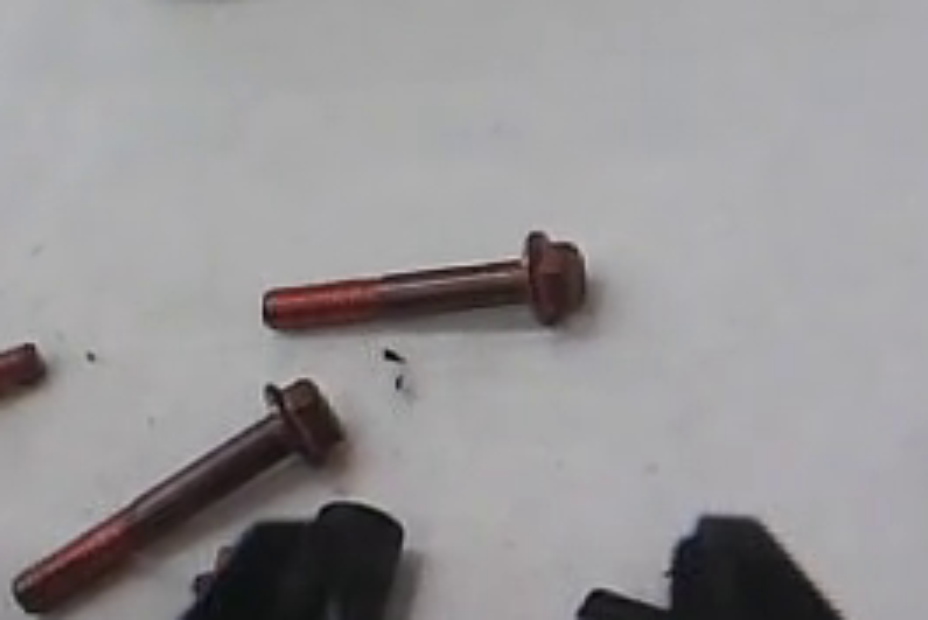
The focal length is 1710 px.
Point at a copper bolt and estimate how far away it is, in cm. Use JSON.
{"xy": [548, 274], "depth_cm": 35.7}
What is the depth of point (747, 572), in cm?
10.8
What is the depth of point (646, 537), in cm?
32.9
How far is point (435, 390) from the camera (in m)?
0.36
